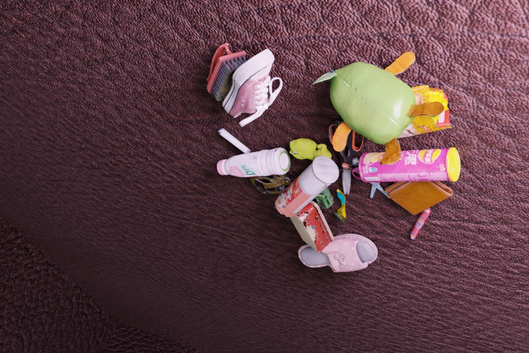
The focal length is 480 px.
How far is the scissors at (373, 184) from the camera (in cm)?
117.7
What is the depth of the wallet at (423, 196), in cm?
113.3
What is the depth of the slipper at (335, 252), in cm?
144.0
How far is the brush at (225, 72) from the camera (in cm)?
105.5
